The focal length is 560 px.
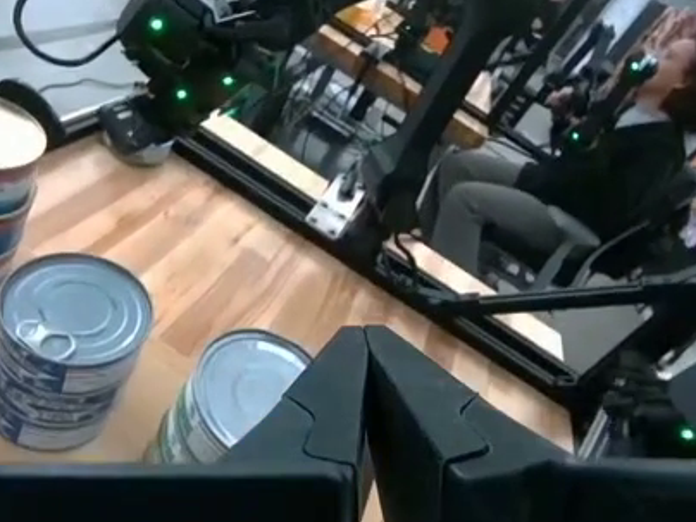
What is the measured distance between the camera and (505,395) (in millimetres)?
717

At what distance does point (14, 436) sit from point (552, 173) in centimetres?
196.9

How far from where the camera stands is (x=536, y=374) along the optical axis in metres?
0.764

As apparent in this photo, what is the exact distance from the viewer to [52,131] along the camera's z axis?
61.1 cm

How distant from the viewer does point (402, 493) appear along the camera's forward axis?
7.7cm

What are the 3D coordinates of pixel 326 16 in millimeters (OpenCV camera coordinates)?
(-21, -230, 520)

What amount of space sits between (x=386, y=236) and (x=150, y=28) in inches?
15.58

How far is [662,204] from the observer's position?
6.405 feet

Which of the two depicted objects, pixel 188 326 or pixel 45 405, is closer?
pixel 45 405

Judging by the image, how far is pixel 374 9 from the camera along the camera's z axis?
1835 mm

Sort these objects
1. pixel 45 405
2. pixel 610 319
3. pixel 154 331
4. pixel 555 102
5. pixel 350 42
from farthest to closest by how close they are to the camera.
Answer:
pixel 555 102 > pixel 350 42 > pixel 610 319 > pixel 154 331 > pixel 45 405

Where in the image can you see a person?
[624, 131]

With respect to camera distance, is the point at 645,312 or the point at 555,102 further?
the point at 555,102

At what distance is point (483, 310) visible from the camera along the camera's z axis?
2.440 feet

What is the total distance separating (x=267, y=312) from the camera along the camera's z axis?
1.978ft

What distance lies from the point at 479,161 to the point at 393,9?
0.611 metres

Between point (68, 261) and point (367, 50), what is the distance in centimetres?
150.5

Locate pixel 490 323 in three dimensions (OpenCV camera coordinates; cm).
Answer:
(19.7, 8.7, 79.1)
